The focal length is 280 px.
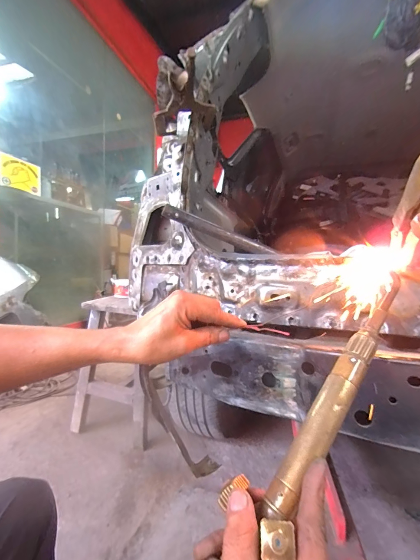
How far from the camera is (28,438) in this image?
3.876 feet

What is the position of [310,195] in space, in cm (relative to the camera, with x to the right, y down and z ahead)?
(64.2, -54.2, 180.3)

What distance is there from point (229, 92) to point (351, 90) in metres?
0.99

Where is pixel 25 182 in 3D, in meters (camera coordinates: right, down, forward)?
(-1.184, -0.624, 1.807)

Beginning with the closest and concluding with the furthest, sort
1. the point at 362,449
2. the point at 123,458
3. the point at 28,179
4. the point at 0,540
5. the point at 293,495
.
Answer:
the point at 293,495 → the point at 0,540 → the point at 123,458 → the point at 362,449 → the point at 28,179

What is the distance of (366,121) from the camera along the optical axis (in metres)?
1.70

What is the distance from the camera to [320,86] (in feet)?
4.59

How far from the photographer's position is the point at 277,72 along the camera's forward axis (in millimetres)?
1224

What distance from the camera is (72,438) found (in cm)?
121.0

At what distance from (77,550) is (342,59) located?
6.600 ft

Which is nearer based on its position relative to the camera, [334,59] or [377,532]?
[377,532]

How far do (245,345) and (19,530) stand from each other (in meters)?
0.40

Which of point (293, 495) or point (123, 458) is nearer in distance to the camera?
point (293, 495)

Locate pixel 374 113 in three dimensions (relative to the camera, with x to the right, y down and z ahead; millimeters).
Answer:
(957, -972, 1637)

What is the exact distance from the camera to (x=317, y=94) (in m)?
1.45

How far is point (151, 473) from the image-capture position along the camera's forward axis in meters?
1.07

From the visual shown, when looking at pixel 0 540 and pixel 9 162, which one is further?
pixel 9 162

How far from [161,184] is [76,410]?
109.3 centimetres

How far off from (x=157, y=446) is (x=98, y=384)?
1.205 feet

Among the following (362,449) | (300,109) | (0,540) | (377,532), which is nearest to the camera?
(0,540)

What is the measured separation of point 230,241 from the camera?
1.816 feet

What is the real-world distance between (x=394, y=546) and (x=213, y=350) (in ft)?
3.01

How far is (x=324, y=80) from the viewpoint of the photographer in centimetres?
137.0
